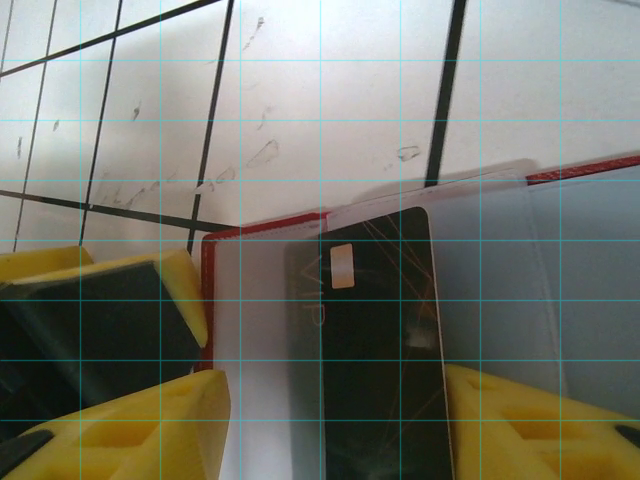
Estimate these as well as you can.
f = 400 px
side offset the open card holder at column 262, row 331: left: 2.2 centimeters
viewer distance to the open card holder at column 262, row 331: 13.6 centimeters
